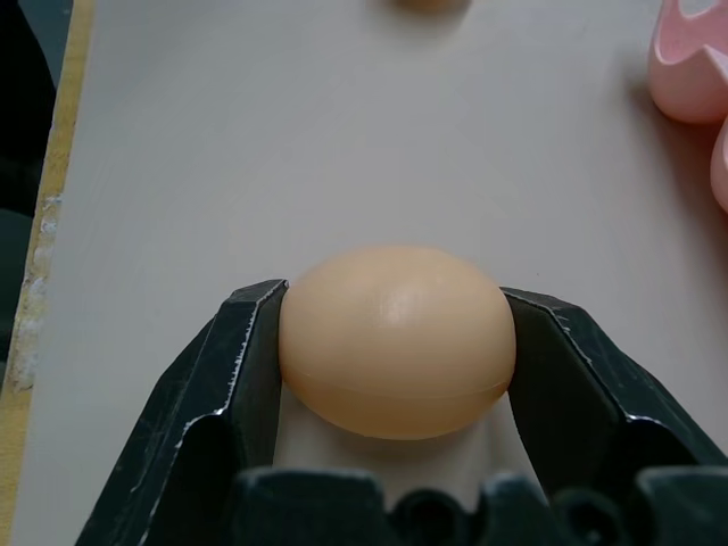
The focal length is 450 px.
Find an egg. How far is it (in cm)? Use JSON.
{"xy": [398, 334], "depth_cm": 7.6}
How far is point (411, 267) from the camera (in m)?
0.08
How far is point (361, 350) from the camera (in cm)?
7.6
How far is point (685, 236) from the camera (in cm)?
12.6
